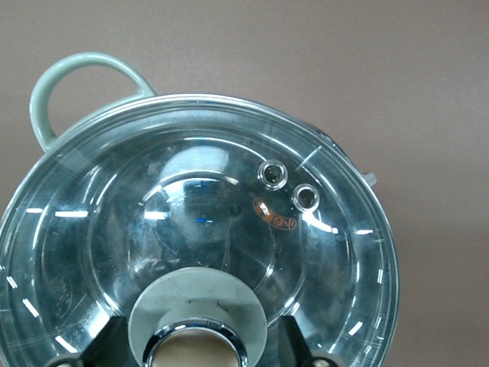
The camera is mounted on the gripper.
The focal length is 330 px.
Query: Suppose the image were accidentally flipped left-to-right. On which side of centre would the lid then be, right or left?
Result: right
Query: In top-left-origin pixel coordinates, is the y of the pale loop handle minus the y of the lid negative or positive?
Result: negative
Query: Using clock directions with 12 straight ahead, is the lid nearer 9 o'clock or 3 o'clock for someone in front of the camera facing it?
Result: 3 o'clock
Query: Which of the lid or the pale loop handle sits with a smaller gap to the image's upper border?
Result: the pale loop handle
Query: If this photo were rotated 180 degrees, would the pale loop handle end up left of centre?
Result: no
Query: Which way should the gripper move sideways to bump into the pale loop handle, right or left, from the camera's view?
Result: left
